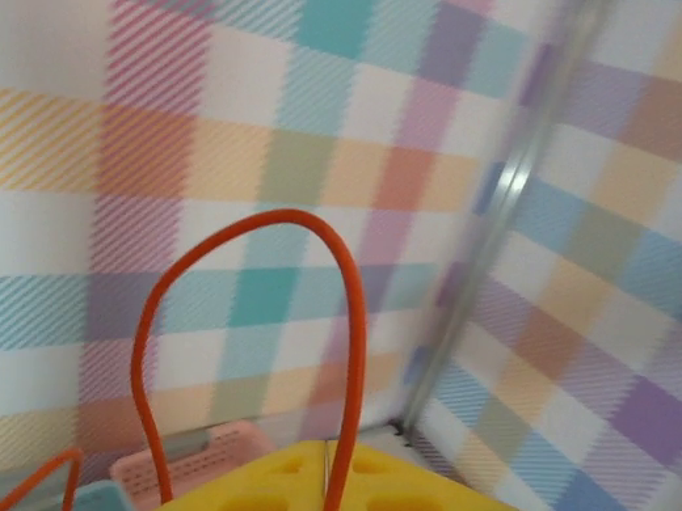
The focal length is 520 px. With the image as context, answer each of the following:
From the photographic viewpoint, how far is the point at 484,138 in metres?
0.77

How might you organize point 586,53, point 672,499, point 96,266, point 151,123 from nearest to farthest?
1. point 151,123
2. point 96,266
3. point 672,499
4. point 586,53

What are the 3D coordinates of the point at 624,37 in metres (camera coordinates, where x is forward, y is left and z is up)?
(0.707, -0.379, 0.292)

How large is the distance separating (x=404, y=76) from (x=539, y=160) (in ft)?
0.97

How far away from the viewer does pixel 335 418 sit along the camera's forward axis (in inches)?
35.07

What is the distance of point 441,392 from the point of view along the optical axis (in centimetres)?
96.2

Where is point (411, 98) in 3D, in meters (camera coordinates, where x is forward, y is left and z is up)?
(0.652, -0.087, 0.195)

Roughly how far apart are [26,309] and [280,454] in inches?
20.32

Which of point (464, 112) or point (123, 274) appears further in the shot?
point (464, 112)

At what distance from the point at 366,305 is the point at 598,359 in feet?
1.11

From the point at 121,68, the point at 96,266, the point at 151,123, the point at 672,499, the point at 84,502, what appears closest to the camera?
the point at 121,68

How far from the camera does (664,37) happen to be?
672 millimetres

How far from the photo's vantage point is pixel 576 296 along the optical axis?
0.76m

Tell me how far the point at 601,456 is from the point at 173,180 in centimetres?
68.4

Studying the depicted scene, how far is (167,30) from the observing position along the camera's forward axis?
18.03 inches

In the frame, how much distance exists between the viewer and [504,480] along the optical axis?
0.85m

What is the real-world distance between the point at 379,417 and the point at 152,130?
0.69 metres

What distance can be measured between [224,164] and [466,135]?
0.36m

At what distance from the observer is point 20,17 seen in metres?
0.39

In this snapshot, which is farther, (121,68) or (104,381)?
(104,381)

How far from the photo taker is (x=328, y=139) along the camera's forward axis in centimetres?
61.0

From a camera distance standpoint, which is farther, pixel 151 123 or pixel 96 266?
pixel 96 266

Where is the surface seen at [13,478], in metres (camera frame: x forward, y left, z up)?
(0.579, 0.386, -0.264)
